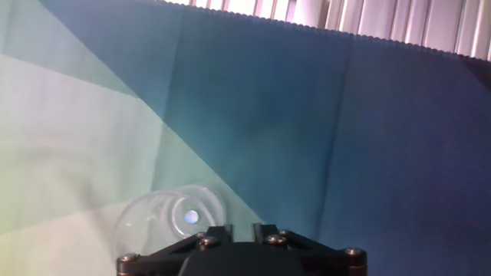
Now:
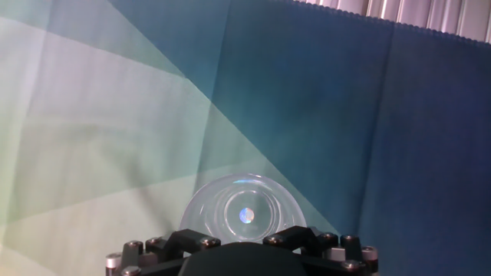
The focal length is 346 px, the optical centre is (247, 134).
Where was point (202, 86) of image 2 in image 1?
[154, 105]
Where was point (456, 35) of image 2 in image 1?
[421, 46]
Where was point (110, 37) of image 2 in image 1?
[62, 58]
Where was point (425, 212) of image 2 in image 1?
[388, 234]
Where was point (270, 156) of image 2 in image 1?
[224, 176]
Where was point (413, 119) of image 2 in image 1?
[374, 135]
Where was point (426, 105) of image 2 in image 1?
[388, 120]
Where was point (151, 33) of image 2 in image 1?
[102, 52]
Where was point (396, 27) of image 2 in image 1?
[355, 40]
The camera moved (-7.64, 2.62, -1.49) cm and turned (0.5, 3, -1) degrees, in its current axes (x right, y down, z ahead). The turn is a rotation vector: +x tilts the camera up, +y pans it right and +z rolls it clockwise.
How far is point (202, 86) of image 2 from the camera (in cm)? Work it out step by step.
Same point in image 1: (154, 105)
Lens distortion: small
Corrected for the turn = (154, 105) rotated by (-0.5, -3, 1) degrees = (135, 106)
Parallax in x = 135 - 202 = -67 px
Pixels from centre = 135 - 247 = -112 px
Depth = (focal length * move right - pixels from centre * move ahead) / parallax = (346 * (-7.64) - (-112) * (-1.49)) / (-67) = (-2643.44 - 166.88) / (-67) = -2810.32 / (-67) = 41.9 cm
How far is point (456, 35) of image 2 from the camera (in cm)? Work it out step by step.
Same point in image 1: (421, 46)
Lens distortion: small
Corrected for the turn = (421, 46) rotated by (-0.5, -3, 1) degrees = (400, 54)
Parallax in x = 400 - 456 = -56 px
Pixels from centre = 400 - 247 = 153 px
Depth = (focal length * move right - pixels from centre * move ahead) / parallax = (346 * (-7.64) - 153 * (-1.49)) / (-56) = (-2643.44 - (-227.97)) / (-56) = -2415.47 / (-56) = 43.1 cm
